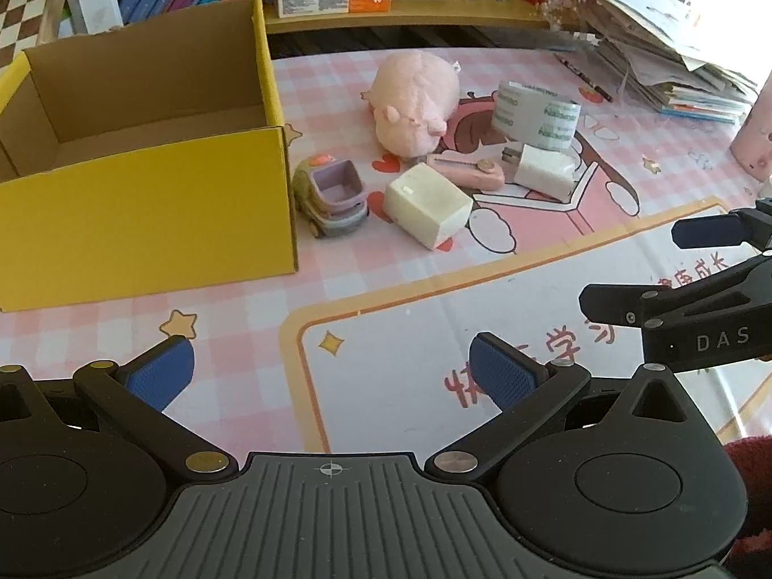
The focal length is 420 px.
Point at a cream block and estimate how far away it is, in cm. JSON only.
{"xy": [424, 203], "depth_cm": 28.5}
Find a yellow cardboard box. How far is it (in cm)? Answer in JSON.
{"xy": [121, 162], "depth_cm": 18.2}
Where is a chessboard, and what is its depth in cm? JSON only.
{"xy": [14, 16], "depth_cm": 33.8}
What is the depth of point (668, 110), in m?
0.439
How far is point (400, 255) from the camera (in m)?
0.291
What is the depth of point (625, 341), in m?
0.243
